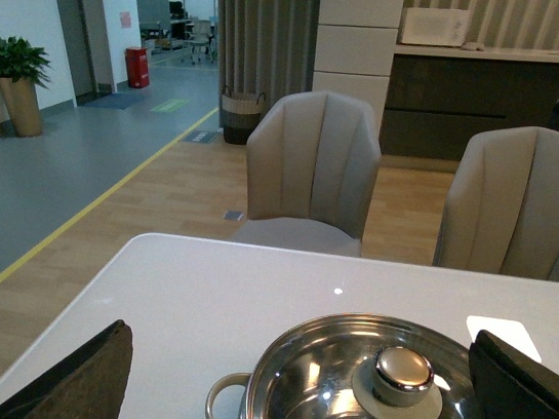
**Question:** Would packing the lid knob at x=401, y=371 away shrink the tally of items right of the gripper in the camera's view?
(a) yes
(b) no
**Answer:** a

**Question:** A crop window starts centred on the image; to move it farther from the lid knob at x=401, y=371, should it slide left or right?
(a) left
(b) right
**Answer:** a

